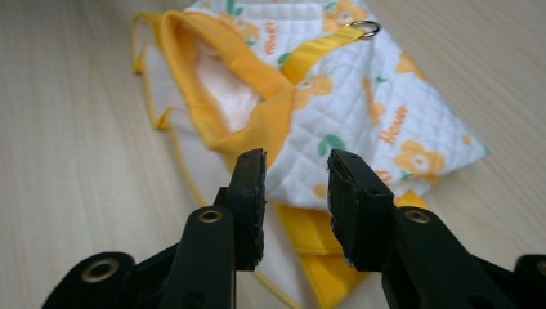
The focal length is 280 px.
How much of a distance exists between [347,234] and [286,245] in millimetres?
82

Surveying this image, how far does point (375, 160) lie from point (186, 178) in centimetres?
11.0

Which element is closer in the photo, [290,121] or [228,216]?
[228,216]

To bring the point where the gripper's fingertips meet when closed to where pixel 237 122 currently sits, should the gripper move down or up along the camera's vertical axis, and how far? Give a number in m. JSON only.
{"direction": "up", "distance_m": 0.025}

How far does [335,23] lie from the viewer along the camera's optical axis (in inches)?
7.13

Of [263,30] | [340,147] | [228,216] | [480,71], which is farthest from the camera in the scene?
[480,71]

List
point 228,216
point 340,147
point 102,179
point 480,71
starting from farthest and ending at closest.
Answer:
point 480,71, point 102,179, point 340,147, point 228,216

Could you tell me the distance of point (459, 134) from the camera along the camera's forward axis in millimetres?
169

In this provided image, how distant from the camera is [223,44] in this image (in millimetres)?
167

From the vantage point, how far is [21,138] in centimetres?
16.9

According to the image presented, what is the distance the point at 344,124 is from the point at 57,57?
0.675 ft

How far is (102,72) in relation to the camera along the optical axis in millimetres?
196

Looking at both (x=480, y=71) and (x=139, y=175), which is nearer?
(x=139, y=175)

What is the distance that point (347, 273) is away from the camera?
131 mm

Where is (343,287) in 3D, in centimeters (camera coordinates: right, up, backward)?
(3.4, -6.5, -13.6)

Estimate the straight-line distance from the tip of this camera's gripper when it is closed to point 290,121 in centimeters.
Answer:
3.3

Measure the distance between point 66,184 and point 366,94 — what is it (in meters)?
0.176

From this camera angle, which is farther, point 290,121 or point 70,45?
point 70,45

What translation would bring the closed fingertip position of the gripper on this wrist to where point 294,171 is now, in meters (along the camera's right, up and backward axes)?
(0.001, -0.001, -0.009)

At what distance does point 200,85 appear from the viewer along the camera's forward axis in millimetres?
169

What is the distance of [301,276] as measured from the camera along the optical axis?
15.1 cm

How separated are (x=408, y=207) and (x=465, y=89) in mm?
208

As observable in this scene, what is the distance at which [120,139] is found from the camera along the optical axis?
0.575 feet

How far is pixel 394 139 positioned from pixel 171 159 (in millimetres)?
133

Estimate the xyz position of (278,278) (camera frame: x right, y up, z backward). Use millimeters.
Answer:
(3, -67, -149)

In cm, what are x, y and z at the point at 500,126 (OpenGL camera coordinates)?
(17.5, 2.1, -21.3)

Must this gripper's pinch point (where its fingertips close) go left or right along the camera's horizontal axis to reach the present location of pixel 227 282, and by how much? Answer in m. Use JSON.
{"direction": "left", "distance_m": 0.016}
